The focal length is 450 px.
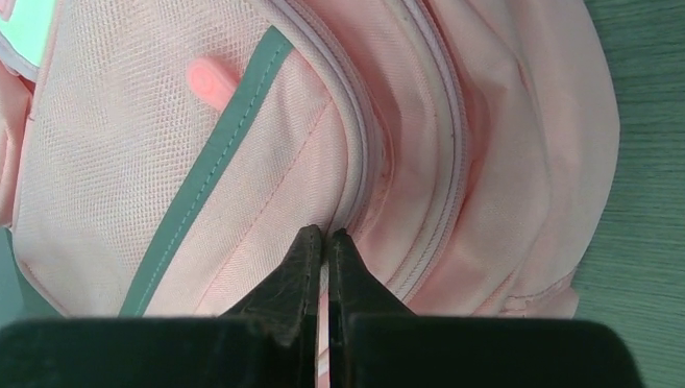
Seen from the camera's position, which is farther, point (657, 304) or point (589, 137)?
point (657, 304)

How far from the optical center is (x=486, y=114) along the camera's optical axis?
0.14 meters

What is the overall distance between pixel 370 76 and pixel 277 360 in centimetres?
11.2

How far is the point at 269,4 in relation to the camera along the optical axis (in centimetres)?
13.1

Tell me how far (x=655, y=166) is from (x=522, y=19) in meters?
0.10

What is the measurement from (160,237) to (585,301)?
0.20 meters

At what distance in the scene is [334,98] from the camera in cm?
13.1

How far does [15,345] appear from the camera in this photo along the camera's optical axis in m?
0.03

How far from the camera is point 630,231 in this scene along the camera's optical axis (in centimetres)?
20.5

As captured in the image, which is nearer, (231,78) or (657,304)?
(231,78)

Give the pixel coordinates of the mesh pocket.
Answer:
[150,128]

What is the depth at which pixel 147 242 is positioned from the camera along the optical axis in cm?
18.6

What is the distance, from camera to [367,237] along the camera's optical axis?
157 mm

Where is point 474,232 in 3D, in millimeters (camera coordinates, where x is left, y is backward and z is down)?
(-45, -155, 13)

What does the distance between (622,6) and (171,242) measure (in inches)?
8.20

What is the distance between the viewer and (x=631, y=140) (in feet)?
0.64

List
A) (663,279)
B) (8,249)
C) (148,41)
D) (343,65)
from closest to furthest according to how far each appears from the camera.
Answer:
(343,65)
(148,41)
(663,279)
(8,249)

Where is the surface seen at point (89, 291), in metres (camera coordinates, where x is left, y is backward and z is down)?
(0.128, -0.224, 0.049)
